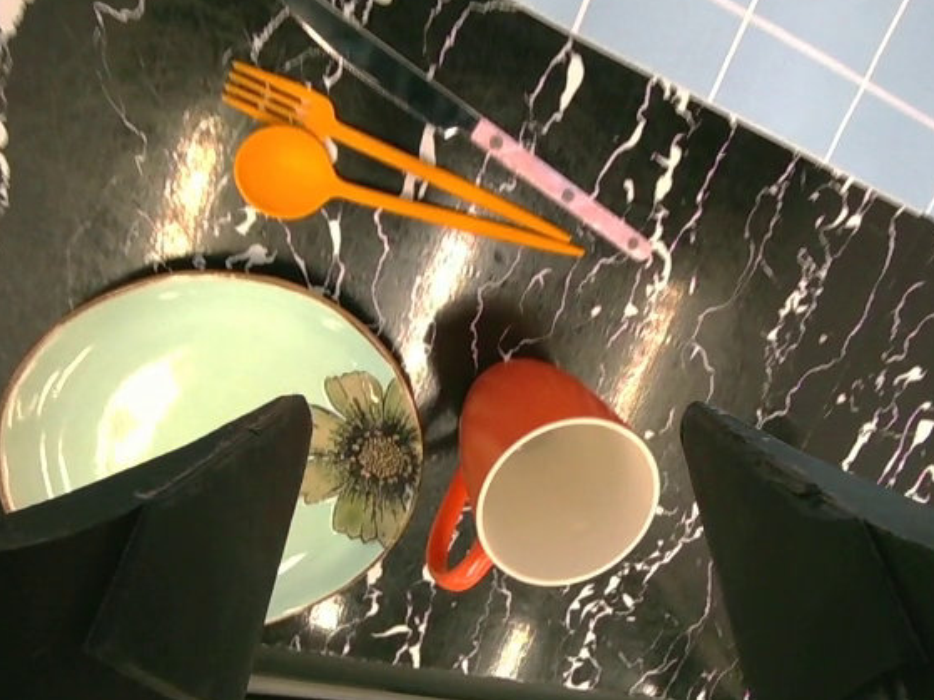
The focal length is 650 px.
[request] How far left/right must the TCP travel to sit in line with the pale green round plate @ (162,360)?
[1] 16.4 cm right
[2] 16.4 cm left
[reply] 2
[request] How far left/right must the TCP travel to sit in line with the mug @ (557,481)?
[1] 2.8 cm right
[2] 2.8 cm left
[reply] 1
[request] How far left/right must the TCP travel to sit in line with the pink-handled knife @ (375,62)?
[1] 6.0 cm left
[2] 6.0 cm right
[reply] 1
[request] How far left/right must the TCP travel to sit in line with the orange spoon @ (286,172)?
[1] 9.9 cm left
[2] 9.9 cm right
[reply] 1
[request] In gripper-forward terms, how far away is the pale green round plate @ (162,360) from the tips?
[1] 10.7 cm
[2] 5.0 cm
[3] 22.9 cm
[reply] 1
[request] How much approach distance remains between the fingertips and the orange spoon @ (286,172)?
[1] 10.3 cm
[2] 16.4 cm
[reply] 2
